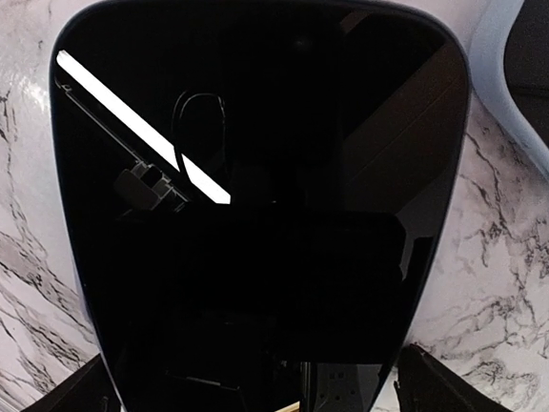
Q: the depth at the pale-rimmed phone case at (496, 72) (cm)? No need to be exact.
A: roughly 6 centimeters
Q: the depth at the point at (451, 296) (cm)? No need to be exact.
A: roughly 9 centimeters
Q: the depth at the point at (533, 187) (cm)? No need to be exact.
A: roughly 8 centimeters
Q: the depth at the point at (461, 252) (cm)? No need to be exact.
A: roughly 8 centimeters
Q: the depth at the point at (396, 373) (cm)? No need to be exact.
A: roughly 10 centimeters
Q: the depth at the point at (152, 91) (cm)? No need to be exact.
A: roughly 6 centimeters
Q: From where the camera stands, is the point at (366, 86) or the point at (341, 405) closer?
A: the point at (366, 86)
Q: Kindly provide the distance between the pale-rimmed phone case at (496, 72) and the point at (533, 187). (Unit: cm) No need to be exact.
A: roughly 4 centimeters
